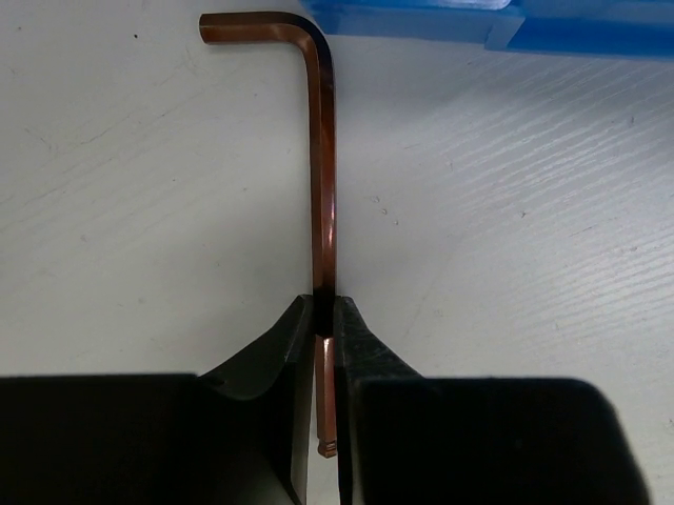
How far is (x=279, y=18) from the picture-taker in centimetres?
12.2

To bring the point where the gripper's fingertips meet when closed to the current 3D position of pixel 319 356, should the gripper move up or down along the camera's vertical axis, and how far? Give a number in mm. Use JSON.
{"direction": "down", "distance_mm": 21}

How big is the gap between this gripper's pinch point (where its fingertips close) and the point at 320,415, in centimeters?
5.0

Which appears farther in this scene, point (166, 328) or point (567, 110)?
point (166, 328)

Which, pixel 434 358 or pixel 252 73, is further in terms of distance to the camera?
pixel 434 358

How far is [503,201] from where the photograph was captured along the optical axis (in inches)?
5.22

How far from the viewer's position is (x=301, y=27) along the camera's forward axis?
12.1 cm

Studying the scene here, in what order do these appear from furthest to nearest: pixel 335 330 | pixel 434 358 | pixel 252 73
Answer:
pixel 434 358
pixel 252 73
pixel 335 330

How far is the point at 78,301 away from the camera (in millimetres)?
167

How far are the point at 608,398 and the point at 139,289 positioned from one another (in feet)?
0.594

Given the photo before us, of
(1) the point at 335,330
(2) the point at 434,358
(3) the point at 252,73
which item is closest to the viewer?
(1) the point at 335,330

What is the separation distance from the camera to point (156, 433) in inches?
1.22

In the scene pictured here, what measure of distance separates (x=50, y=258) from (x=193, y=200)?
6.8 centimetres

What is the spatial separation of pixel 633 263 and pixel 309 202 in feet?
0.356

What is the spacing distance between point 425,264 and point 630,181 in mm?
67

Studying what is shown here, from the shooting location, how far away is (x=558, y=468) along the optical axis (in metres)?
0.029

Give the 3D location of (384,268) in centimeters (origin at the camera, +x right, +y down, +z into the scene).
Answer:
(1.6, 0.4, 14.5)

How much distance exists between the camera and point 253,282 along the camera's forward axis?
6.03 inches

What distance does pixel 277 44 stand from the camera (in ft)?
0.418

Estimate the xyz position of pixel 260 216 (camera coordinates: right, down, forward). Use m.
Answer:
(-0.028, -0.015, 0.145)

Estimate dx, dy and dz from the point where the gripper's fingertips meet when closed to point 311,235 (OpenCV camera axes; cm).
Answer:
(-0.4, -2.4, -0.5)

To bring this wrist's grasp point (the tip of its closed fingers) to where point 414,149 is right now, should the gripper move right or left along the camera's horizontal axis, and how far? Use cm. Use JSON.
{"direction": "right", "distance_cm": 3.0}

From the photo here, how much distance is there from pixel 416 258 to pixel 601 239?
0.195ft

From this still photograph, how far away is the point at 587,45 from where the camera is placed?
114mm

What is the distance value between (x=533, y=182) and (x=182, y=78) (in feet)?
0.388

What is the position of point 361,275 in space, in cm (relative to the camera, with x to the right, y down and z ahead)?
(0.8, 0.6, 14.7)
